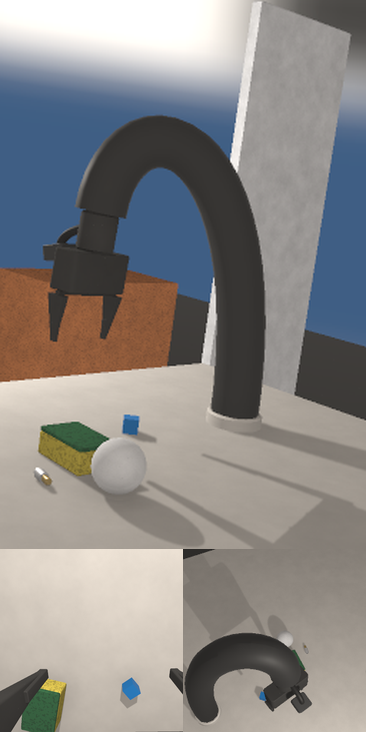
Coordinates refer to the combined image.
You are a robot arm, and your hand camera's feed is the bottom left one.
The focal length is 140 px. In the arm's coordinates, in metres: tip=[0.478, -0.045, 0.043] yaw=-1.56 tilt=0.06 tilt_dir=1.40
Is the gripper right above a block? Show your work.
Block: pixel (131, 688)
Spot straight below the gripper: (112, 637)
Offset right in the image ≈ 0.033 m
Offset up in the image ≈ -0.083 m
Image right, in the arm's axes = (cos(yaw), sin(yaw)) = (cos(-1.56), sin(-1.56)) = (0.011, -1.000)
Image up, in the arm's axes = (-sin(yaw), cos(yaw)) = (1.000, 0.011)
Move = offset right · image right + offset up · image up = 0.033 · (0.011, -1.000) + (-0.083) · (1.000, 0.011) = (-0.083, -0.034) m
New position = tip + move = (0.478, -0.045) + (-0.083, -0.034) = (0.395, -0.079) m
Distance to move = √((-0.083)² + (-0.034)²) = 0.090 m
Lined up (within 0.02 m)? 0.090 ≥ 0.02, so no
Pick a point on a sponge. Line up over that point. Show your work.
Sponge: pixel (45, 708)
Spot straight below the gripper: (112, 637)
Offset right in the image ≈ -0.114 m
Offset up in the image ≈ -0.117 m
Image right, in the arm's axes = (cos(yaw), sin(yaw)) = (cos(-1.56), sin(-1.56)) = (0.011, -1.000)
Image up, in the arm's axes = (-sin(yaw), cos(yaw)) = (1.000, 0.011)
Move = offset right · image right + offset up · image up = -0.114 · (0.011, -1.000) + (-0.117) · (1.000, 0.011) = (-0.118, 0.113) m
New position = tip + move = (0.478, -0.045) + (-0.118, 0.113) = (0.360, 0.068) m
Distance to move = √((-0.118)² + 0.113²) = 0.163 m
Lined up before moving (within 0.02 m)? 0.163 ≥ 0.02, so no
